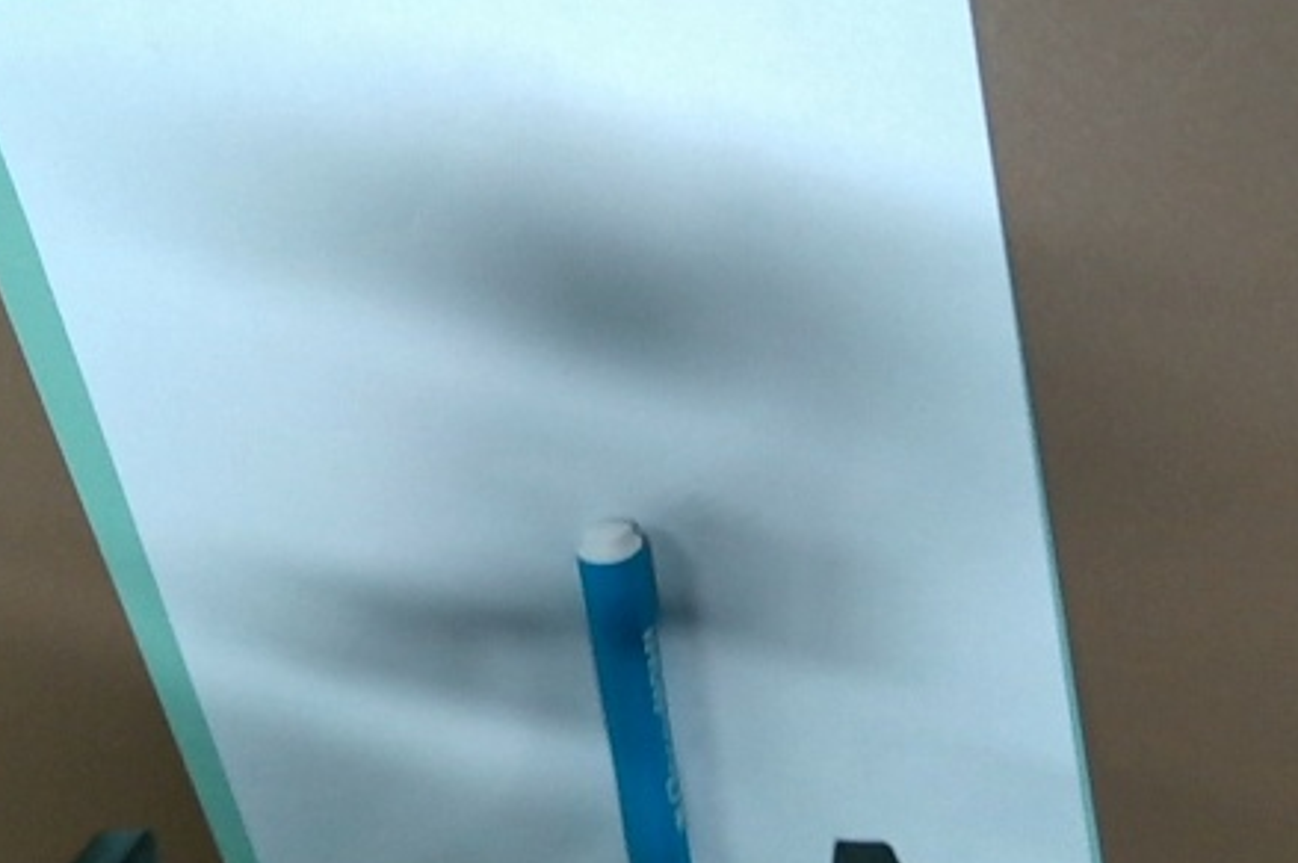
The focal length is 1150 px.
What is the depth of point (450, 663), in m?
0.282
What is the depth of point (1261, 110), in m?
0.236
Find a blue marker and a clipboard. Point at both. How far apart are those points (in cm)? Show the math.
Blue marker: at (616, 557), depth ≈ 25.9 cm
Clipboard: at (486, 193), depth ≈ 24.9 cm
Difference across the image ≈ 8.5 cm
Depth difference = 25.9 - 24.9 = 1.0 cm
Total distance = sqrt(difference across the image^2 + depth difference^2) = sqrt(8.5^2 + 1.0^2) = 8.6 cm
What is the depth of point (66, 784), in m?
0.301
